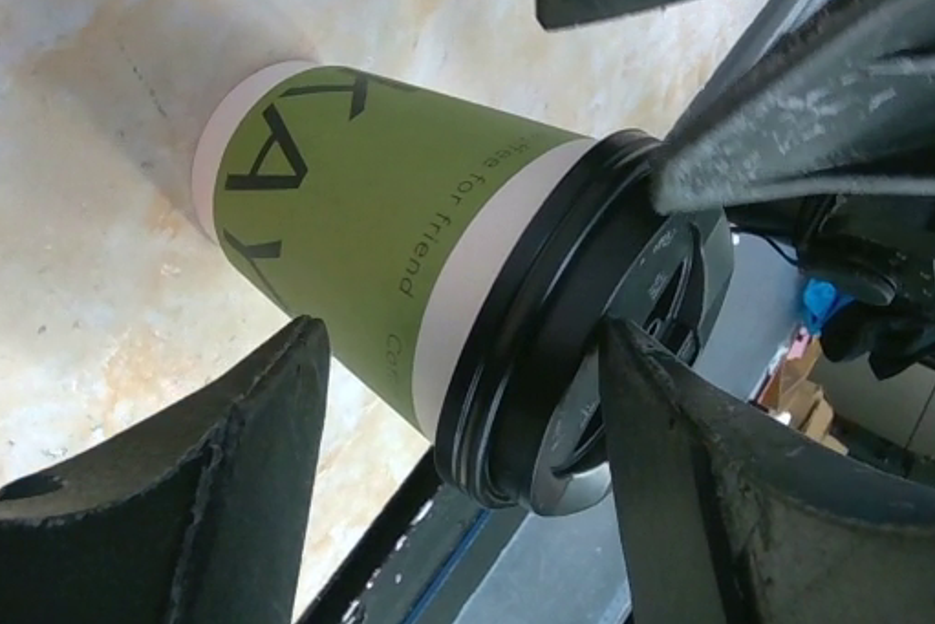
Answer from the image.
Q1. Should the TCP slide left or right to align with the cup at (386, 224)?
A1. left

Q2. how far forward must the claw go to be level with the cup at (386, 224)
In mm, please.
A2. 24 millimetres

